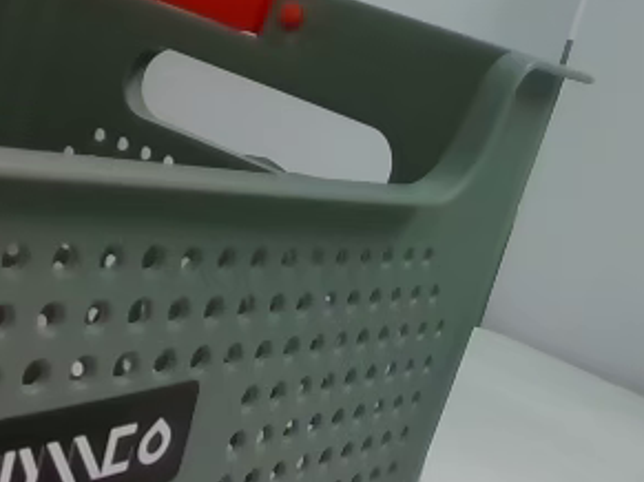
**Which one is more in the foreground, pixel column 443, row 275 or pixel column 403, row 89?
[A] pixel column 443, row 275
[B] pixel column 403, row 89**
[A] pixel column 443, row 275

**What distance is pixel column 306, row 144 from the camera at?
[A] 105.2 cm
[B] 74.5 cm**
[B] 74.5 cm

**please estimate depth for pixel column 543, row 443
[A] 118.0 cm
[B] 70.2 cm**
[B] 70.2 cm

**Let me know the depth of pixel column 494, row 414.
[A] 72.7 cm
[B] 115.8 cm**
[A] 72.7 cm

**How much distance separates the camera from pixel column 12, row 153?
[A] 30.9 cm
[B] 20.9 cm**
[B] 20.9 cm

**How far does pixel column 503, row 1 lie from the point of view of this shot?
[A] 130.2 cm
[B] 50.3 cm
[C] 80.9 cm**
[C] 80.9 cm

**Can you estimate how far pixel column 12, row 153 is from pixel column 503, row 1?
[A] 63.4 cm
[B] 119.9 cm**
[A] 63.4 cm

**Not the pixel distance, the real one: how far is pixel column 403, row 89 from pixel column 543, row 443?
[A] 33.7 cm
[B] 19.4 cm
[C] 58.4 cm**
[A] 33.7 cm

